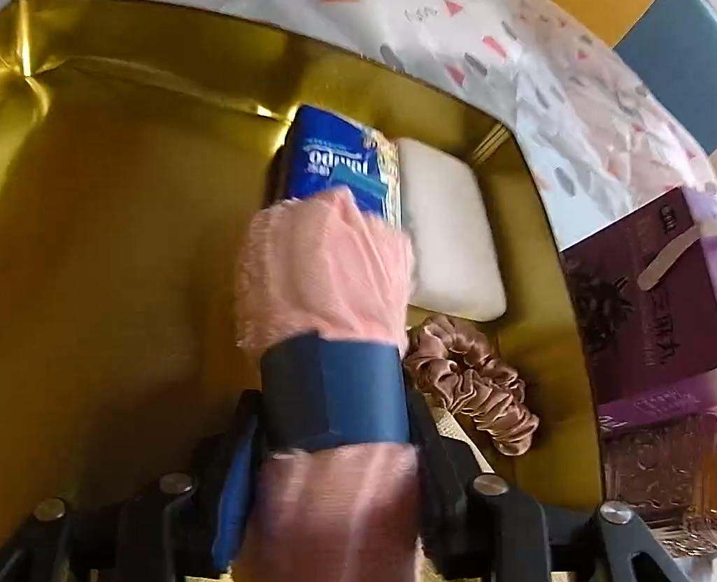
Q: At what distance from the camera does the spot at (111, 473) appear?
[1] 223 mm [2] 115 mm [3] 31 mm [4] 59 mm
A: [2] 115 mm
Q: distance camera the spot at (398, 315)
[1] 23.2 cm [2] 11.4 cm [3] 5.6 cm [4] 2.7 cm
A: [2] 11.4 cm
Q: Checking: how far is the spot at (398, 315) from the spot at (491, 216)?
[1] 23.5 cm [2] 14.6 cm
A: [2] 14.6 cm
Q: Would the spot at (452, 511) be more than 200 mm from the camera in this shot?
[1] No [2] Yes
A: [1] No
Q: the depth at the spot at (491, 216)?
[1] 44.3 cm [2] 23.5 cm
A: [2] 23.5 cm
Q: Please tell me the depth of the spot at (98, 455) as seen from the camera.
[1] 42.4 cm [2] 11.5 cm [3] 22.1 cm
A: [2] 11.5 cm
